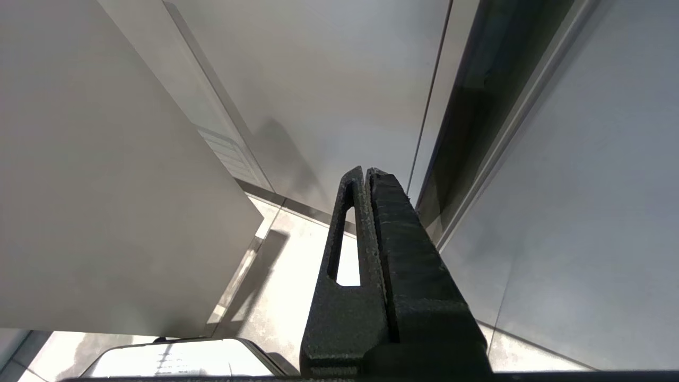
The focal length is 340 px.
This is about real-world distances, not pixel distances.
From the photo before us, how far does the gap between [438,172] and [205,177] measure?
0.366 m

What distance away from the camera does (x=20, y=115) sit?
29.1 centimetres

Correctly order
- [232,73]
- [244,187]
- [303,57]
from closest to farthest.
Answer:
[303,57] < [232,73] < [244,187]

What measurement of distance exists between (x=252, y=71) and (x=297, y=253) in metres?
0.508

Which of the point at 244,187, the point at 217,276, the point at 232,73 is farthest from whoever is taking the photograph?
the point at 244,187

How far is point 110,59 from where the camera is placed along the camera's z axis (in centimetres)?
34.5

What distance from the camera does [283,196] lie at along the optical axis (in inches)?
32.24

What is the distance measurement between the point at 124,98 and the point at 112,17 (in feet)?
0.527

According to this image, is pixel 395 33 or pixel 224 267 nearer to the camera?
pixel 395 33

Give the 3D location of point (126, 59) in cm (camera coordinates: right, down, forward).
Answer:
(-22.9, -14.3, 36.0)

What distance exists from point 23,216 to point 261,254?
0.556m

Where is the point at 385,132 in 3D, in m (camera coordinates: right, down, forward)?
(0.056, -0.075, 0.428)

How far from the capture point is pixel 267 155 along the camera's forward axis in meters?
0.646

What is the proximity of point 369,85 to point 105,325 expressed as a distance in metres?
0.471

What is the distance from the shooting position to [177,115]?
0.456m

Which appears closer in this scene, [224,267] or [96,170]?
[96,170]

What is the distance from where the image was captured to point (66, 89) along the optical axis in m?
0.316

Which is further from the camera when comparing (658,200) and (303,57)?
(303,57)

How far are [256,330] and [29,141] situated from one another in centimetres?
63.0

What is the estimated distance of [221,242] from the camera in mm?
670

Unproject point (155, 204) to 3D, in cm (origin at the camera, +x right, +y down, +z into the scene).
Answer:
(-25.7, 1.6, 47.1)

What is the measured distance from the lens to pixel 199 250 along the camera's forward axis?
607 millimetres

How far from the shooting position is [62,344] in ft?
2.760
